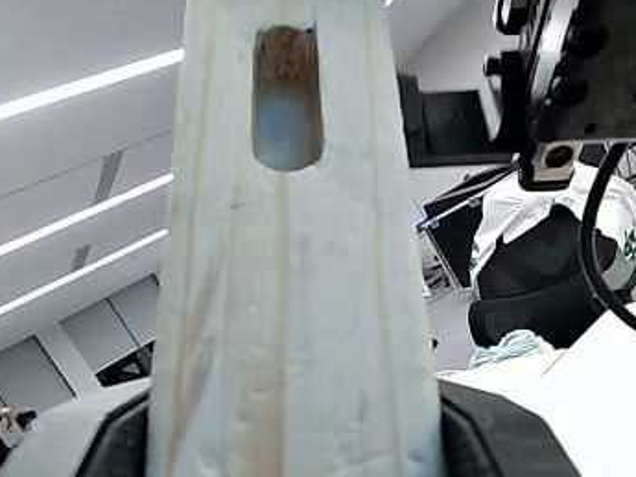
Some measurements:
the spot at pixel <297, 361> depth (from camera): 7.7 cm
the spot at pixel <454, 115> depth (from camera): 16.7 cm
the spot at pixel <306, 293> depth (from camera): 8.4 cm
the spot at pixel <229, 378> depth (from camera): 7.5 cm
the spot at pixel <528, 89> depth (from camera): 14.9 cm
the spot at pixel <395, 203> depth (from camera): 9.1 cm
